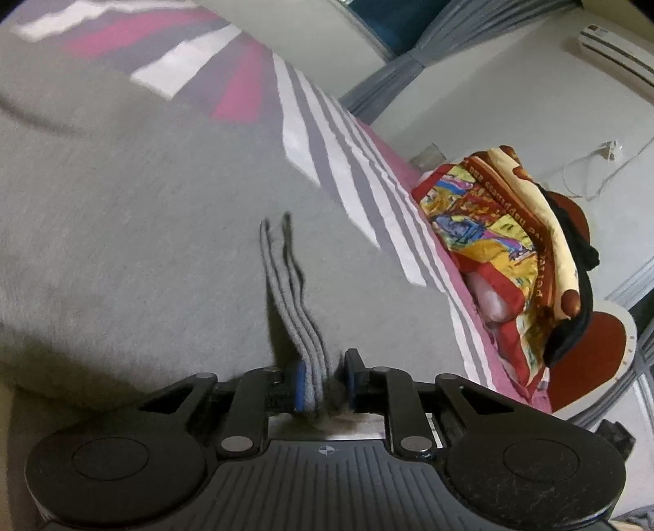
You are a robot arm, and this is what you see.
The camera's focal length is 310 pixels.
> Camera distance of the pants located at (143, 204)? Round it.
13 cm
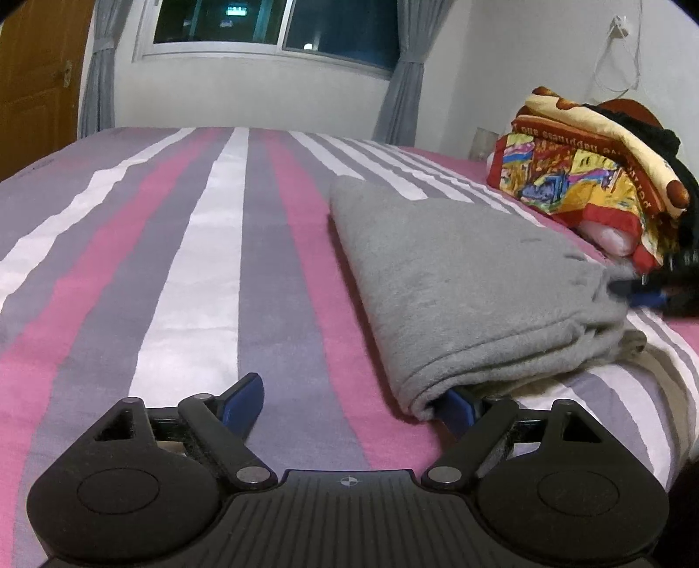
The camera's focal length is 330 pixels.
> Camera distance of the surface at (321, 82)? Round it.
158 cm
